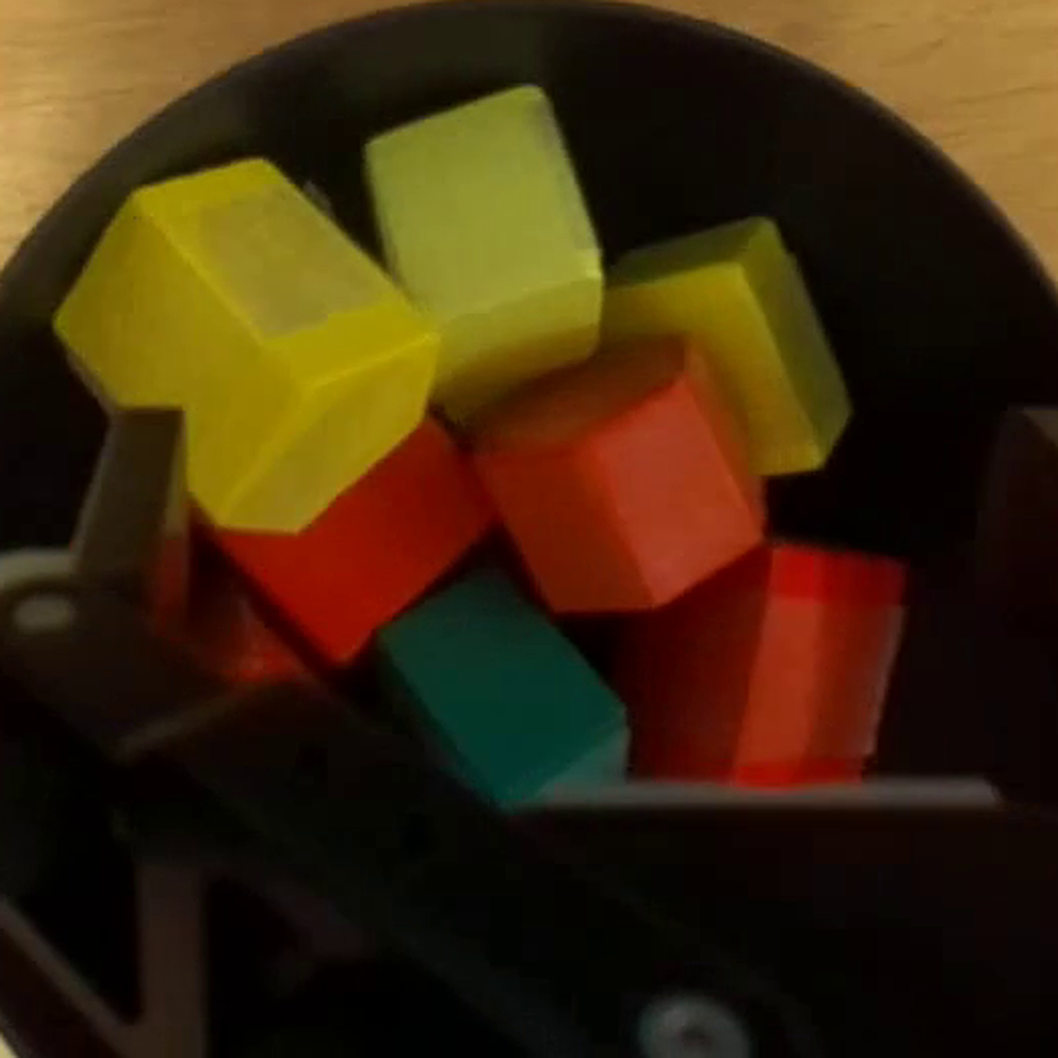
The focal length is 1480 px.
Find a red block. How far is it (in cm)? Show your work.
Pixel: (611, 458)
Endpoints: (566, 370), (682, 593)
Apparent span = sqrt((682 - 566)^2 + (593 - 370)^2) = 251 px
Real span ≈ 3.5 cm
Distance = focal length * real span / apparent span = 1480 * 3.5 / 251 = 20.6 cm
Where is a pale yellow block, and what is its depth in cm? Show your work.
Pixel: (709, 286)
Endpoints: (676, 239), (773, 475)
Apparent span = sqrt((773 - 676)^2 + (475 - 239)^2) = 255 px
Real span ≈ 3.8 cm
Distance = focal length * real span / apparent span = 1480 * 3.8 / 255 = 22.1 cm
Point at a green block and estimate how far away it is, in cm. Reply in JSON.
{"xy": [512, 707], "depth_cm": 21.5}
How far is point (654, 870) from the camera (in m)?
0.087
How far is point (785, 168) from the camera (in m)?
0.212
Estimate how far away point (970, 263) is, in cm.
20.5
